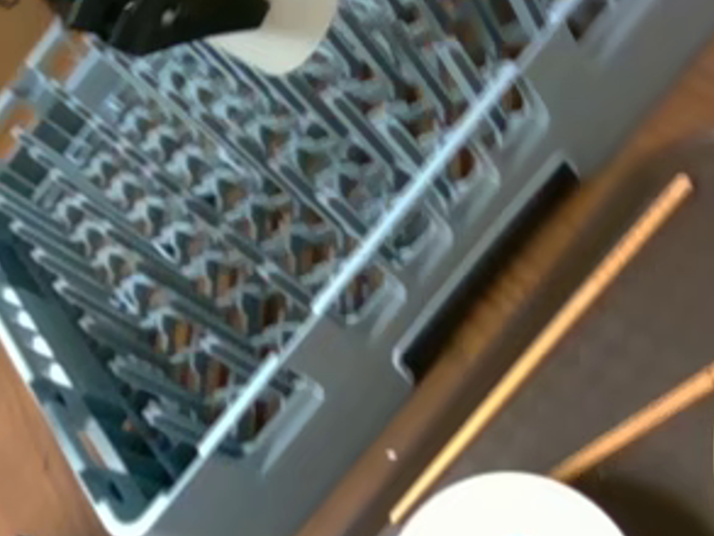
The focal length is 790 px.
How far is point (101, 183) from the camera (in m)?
0.728
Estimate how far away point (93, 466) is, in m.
0.470
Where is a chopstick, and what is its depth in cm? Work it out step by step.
Position in the image: (676, 191)
Edge pixels: (390, 519), (688, 177)
Apparent size = sqrt((688 - 390)^2 + (519 - 177)^2) = 454 px
Real size: about 24.0 cm
Depth = focal length * real size / apparent size = 790 * 24.0 / 454 = 41.8 cm
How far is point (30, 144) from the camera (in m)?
0.772
